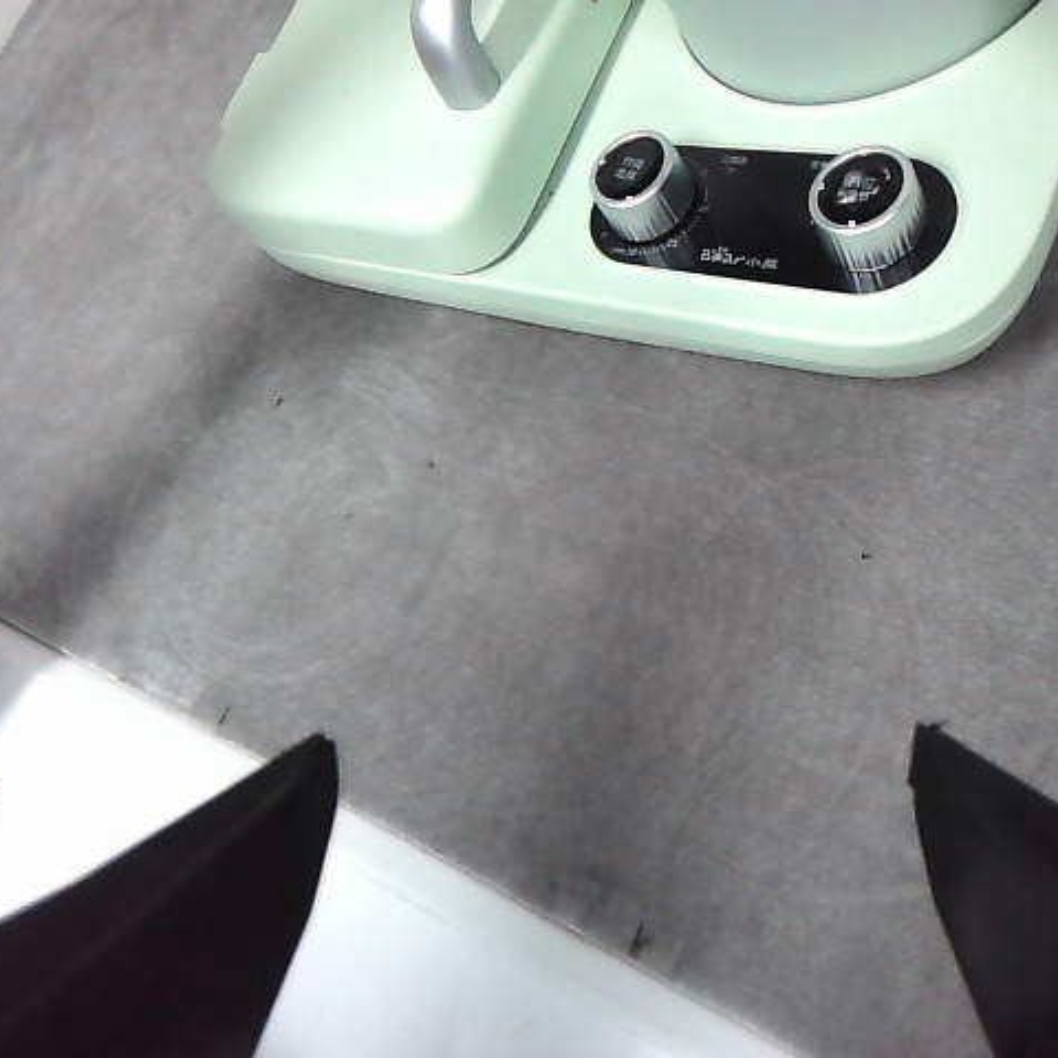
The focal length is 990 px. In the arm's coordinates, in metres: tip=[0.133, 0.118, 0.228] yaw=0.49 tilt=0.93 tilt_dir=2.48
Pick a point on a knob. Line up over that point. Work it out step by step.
Knob: at (642, 181)
Spot straight below the gripper: (962, 912)
Error right in the picture ≈ -0.059 m
Error up in the picture ≈ 0.233 m
Picture right, in the arm's axes = (cos(yaw), sin(yaw)) = (cos(0.49), sin(0.49)) = (0.882, 0.471)
Picture up, in the arm's axes = (-sin(yaw), cos(yaw)) = (-0.471, 0.882)
Move = error right × picture right + error up × picture up = -0.059 × (0.882, 0.471) + 0.233 × (-0.471, 0.882) = (-0.162, 0.178) m
Target = tip + move = (0.133, 0.118) + (-0.162, 0.178) = (-0.029, 0.296) m
Length of the move = √((-0.162)² + 0.178²) = 0.241 m
Lined up before moving (within 0.02 m)? 0.241 ≥ 0.02, so no
